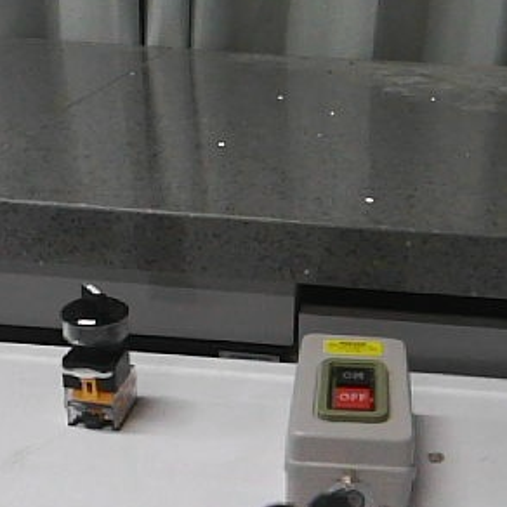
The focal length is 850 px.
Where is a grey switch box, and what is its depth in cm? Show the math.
Position in the image: (351, 431)
Endpoints: (289, 424), (414, 433)
Size in pixels = √((414 − 289)² + (433 − 424)²) = 125 px
Physical size ≈ 5.6 cm
Distance = focal length × physical size ÷ size in pixels = 850 × 5.6 ÷ 125 = 38.1 cm
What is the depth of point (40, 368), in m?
0.521
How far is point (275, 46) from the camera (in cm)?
112.8
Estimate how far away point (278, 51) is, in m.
1.130
